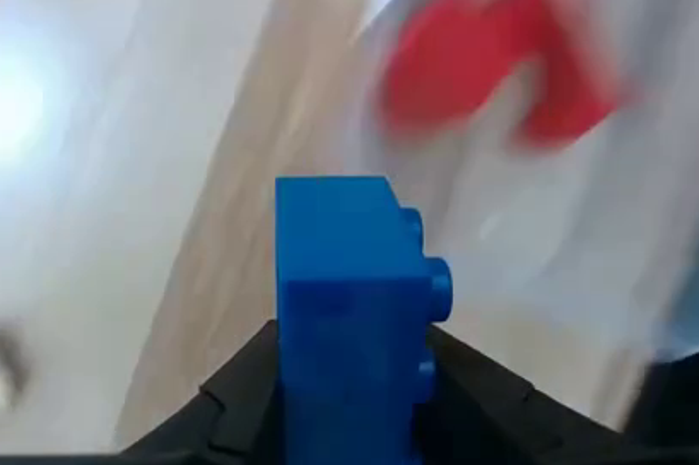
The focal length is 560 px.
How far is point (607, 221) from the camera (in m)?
0.26
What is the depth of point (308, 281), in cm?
7.2
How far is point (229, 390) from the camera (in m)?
0.07
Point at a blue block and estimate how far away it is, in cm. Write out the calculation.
Location: (363, 289)
Edges: (281, 365), (419, 365)
Apparent span = 419 - 281 = 138 px
Physical span ≈ 1.9 cm
Distance from the camera = focal length * physical span / apparent span = 560 * 1.9 / 138 = 7.7 cm
